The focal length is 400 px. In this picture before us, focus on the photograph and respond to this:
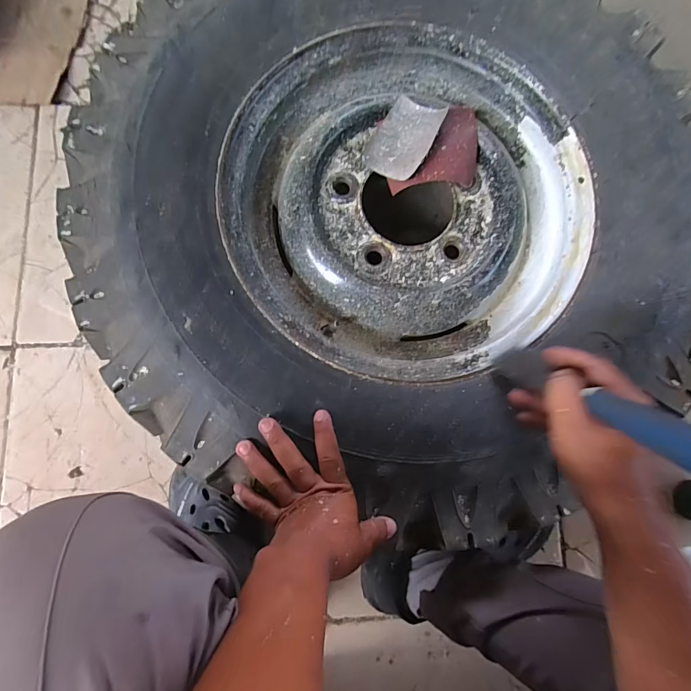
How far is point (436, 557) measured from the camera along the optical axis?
497mm

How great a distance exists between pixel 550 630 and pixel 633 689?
0.126m

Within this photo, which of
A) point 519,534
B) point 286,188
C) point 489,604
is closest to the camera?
point 489,604

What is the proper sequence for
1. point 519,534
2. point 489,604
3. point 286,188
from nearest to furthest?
point 489,604 < point 286,188 < point 519,534

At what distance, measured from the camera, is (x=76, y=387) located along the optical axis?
1.914 feet

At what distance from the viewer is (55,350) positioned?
0.594m

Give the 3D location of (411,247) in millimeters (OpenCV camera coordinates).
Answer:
(80, -119, 489)

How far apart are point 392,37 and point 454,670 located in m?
0.855

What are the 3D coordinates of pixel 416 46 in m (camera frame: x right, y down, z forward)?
(0.091, -0.382, 0.514)

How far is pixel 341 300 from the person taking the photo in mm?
474

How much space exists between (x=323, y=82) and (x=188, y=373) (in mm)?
408

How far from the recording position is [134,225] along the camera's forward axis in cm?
41.1

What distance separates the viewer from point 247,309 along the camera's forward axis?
1.409 feet

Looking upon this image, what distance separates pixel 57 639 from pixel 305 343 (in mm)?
317

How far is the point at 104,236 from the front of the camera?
417mm

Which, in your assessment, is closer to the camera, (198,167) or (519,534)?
(198,167)

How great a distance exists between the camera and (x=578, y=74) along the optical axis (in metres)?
0.485

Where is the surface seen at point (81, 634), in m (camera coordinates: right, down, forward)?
(-0.104, 0.114, 0.158)

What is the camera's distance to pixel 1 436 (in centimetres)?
57.0

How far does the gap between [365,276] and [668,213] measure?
351 mm

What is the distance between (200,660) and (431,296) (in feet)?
1.247

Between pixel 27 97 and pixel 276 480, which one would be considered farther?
pixel 27 97

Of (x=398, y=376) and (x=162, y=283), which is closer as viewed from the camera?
(x=162, y=283)
